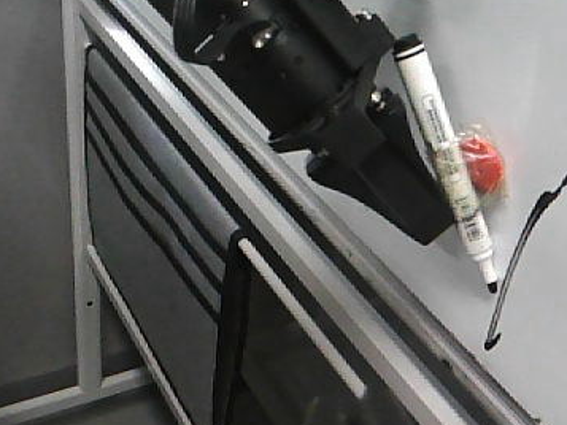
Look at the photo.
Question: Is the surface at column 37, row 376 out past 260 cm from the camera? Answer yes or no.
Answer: no

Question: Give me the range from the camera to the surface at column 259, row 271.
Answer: around 62.6 cm

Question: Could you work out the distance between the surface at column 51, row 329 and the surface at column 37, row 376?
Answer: around 9.8 cm

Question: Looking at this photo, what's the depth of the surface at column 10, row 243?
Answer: around 110.8 cm

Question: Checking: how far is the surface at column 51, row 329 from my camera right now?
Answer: around 122.8 cm

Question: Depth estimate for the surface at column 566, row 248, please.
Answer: around 33.5 cm

